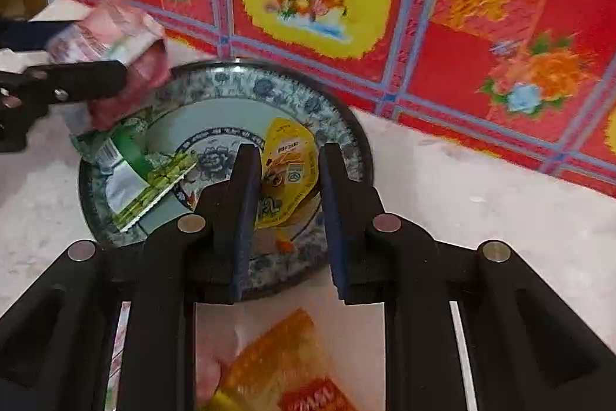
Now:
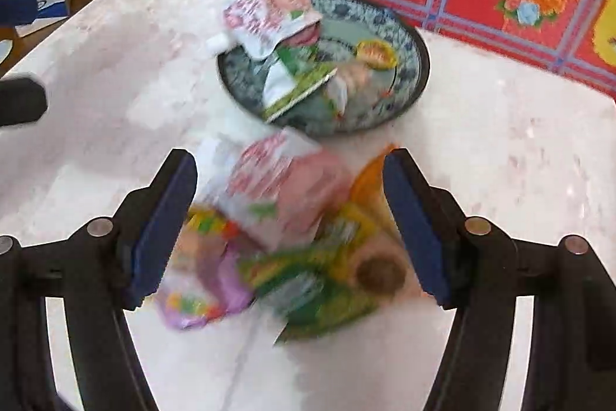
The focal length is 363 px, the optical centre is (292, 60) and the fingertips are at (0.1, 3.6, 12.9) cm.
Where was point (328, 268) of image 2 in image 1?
out of view
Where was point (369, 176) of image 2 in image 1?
[256, 357]
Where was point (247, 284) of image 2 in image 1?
out of view
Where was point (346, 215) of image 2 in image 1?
out of view
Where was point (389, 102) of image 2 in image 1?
[304, 242]
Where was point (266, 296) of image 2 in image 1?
out of view
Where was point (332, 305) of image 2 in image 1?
out of view
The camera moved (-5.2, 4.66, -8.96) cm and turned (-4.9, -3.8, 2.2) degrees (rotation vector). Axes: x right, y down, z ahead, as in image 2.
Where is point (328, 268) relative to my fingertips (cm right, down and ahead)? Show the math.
Match in image 1: out of view, so can't triangulate
Depth by eye ≈ 16.4 cm
Right of the camera ≈ 1.9 cm
Down from the camera ≈ 10.7 cm
Offset = (right, down, depth) - fingertips = (1.9, 10.7, 16.4) - (0.1, 3.6, 12.9) = (1.8, 7.1, 3.5) cm
Between the fingers? no
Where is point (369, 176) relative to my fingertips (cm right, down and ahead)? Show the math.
Match in image 1: (256, 357)
Lens distortion: too large to triangulate
Depth by eye ≈ 22.5 cm
Right of the camera ≈ 5.1 cm
Down from the camera ≈ 7.6 cm
Offset = (right, down, depth) - fingertips = (5.1, 7.6, 22.5) - (0.1, 3.6, 12.9) = (5.0, 4.0, 9.6) cm
Between the fingers? no
